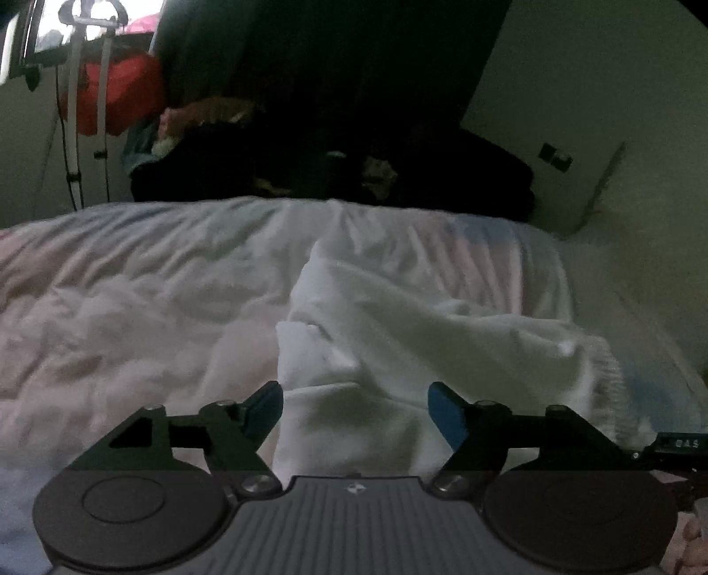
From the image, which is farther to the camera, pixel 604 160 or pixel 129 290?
pixel 604 160

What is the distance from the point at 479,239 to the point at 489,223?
12.6 cm

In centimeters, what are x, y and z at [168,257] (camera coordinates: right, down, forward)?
(-21.1, -5.5, 32.9)

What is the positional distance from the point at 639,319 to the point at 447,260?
1.973 ft

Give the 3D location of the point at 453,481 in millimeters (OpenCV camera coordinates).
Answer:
(20, 36, 59)

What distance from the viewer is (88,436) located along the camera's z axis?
0.554ft

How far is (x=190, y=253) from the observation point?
13.52 inches

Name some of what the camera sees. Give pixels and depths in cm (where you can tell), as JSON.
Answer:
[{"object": "ribbed band", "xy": [606, 372]}, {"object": "white garment", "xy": [398, 336]}, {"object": "white stand", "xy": [103, 97]}, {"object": "dark curtain", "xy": [310, 53], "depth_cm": 103.8}, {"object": "white wall", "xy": [598, 111], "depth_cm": 88.1}]

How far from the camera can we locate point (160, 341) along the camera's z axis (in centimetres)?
25.4

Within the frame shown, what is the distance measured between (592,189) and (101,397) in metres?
1.510

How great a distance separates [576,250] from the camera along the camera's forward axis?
29.61 inches

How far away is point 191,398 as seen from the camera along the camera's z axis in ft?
0.744

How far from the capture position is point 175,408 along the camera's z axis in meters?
0.215

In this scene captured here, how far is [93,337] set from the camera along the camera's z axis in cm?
22.9

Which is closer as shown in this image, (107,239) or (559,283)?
(107,239)

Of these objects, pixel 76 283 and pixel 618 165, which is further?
pixel 618 165

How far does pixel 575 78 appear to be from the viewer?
0.915 m

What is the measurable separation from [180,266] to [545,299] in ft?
1.795
